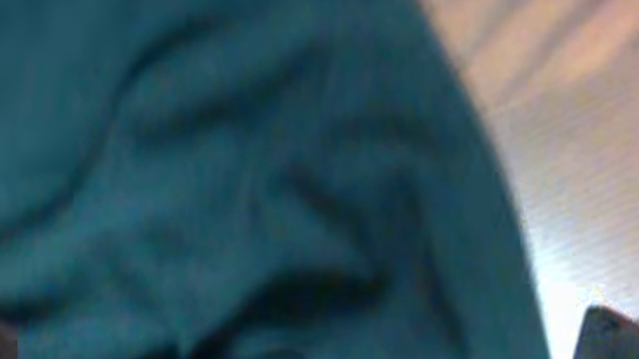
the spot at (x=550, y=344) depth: 10.4 inches
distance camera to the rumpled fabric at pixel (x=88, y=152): 10.0 inches
